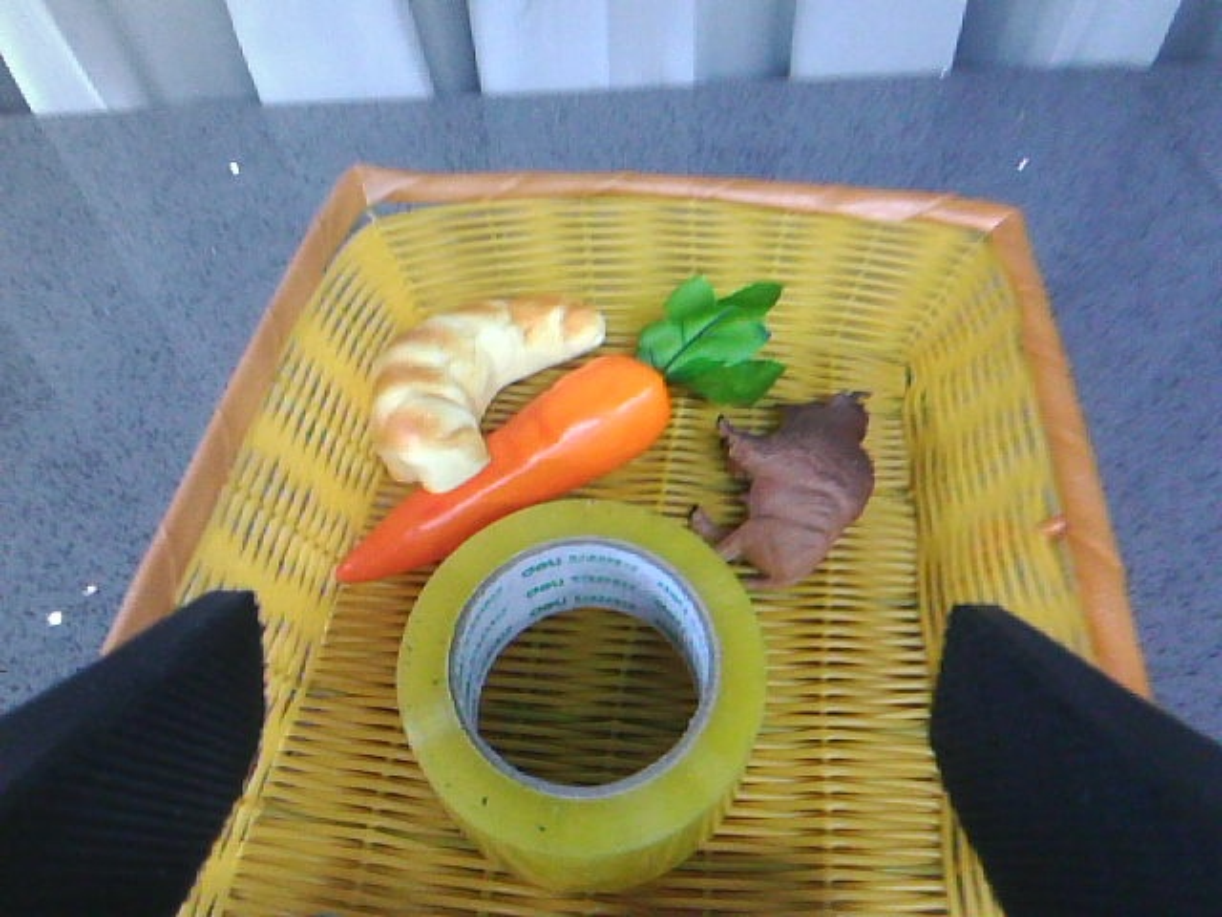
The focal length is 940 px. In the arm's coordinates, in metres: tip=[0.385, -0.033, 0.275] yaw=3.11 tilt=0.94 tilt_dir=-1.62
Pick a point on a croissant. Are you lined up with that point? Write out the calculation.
Croissant: pixel (461, 383)
Where the gripper would land if lowered straight down: (623, 907)
Error right in the image ~ -0.056 m
Error up in the image ~ 0.172 m
Image right, in the arm's axes = (cos(yaw), sin(yaw)) = (cos(3.11), sin(3.11)) = (-1.000, 0.032)
Image up, in the arm's axes = (-sin(yaw), cos(yaw)) = (-0.032, -1.000)
Move = error right * image right + error up * image up = -0.056 * (-1.000, 0.032) + 0.172 * (-0.032, -1.000) = (0.050, -0.174) m
New position = tip + move = (0.385, -0.033) + (0.050, -0.174) = (0.435, -0.207) m
Length of the move = sqrt(0.050**2 + (-0.174)**2) = 0.181 m
Lined up (within 0.02 m)? 0.181 >= 0.02, so no
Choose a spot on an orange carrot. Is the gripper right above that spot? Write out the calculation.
Orange carrot: pixel (526, 461)
Where the gripper would land if lowered straight down: (623, 907)
Error right in the image ~ -0.033 m
Error up in the image ~ 0.147 m
Image right, in the arm's axes = (cos(yaw), sin(yaw)) = (cos(3.11), sin(3.11)) = (-1.000, 0.032)
Image up, in the arm's axes = (-sin(yaw), cos(yaw)) = (-0.032, -1.000)
Move = error right * image right + error up * image up = -0.033 * (-1.000, 0.032) + 0.147 * (-0.032, -1.000) = (0.028, -0.148) m
New position = tip + move = (0.385, -0.033) + (0.028, -0.148) = (0.413, -0.181) m
Length of the move = sqrt(0.028**2 + (-0.148)**2) = 0.151 m
Lined up (within 0.02 m)? 0.151 >= 0.02, so no
